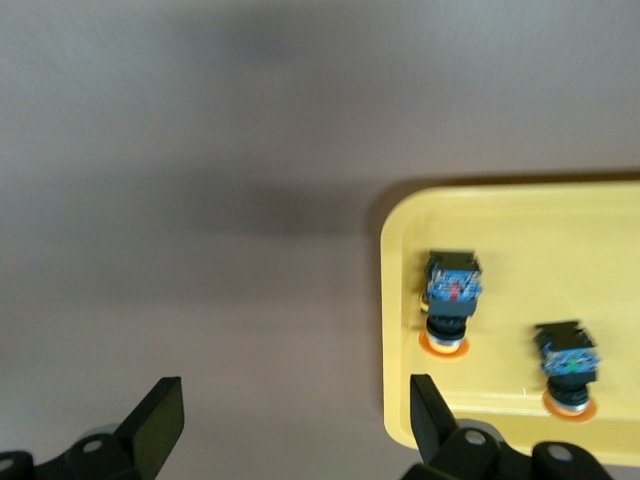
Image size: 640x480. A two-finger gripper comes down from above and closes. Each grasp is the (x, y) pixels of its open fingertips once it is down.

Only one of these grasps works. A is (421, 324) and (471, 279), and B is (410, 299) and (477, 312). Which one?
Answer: B

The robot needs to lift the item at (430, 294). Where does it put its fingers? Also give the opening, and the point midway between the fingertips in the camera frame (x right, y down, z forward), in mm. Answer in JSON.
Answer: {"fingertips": [[407, 302], [483, 303]], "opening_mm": 57, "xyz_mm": [96, 48, 301]}

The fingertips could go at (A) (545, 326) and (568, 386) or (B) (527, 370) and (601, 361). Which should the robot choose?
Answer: B

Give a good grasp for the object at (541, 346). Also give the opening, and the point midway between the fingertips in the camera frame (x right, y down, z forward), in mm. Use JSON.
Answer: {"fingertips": [[527, 396], [602, 337]], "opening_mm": 84, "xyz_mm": [198, 105, 317]}

